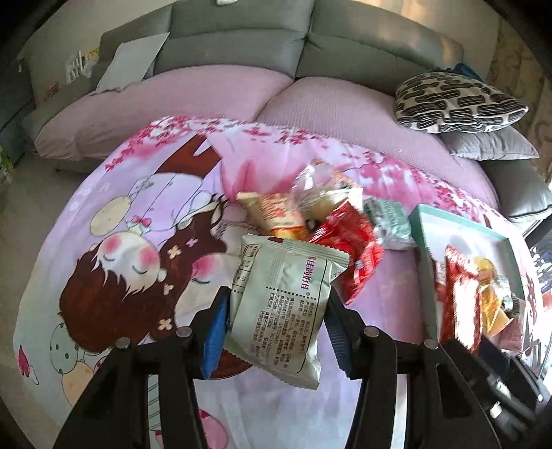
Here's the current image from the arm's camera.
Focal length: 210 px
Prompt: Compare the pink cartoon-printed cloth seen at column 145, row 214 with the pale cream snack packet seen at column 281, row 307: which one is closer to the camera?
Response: the pale cream snack packet

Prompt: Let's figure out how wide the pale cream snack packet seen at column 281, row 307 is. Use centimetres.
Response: approximately 4.8 centimetres

